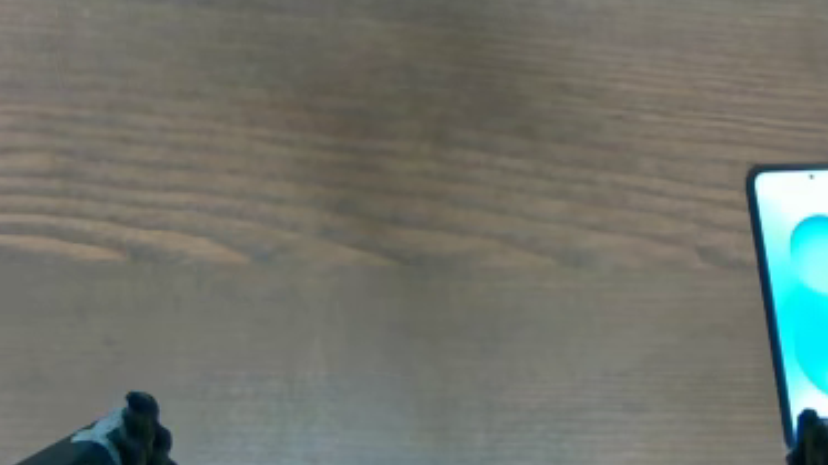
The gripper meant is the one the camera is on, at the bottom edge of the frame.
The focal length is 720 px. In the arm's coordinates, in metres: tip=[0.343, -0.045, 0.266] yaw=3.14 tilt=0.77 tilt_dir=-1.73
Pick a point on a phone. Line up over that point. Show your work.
Phone: at (822, 257)
Where the gripper would land: (398, 433)
Error right in the picture ≈ 0.232 m
Error up in the picture ≈ 0.095 m
Picture right, in the arm's axes = (cos(yaw), sin(yaw)) = (cos(3.14), sin(3.14)) = (-1.000, 0.002)
Picture up, in the arm's axes = (-sin(yaw), cos(yaw)) = (-0.002, -1.000)
Move = error right × picture right + error up × picture up = 0.232 × (-1.000, 0.002) + 0.095 × (-0.002, -1.000) = (-0.232, -0.095) m
New position = tip + move = (0.343, -0.045) + (-0.232, -0.095) = (0.111, -0.140) m
Distance to move = √((-0.232)² + (-0.095)²) = 0.251 m
Already lined up (within 0.02 m)? 0.251 ≥ 0.02, so no
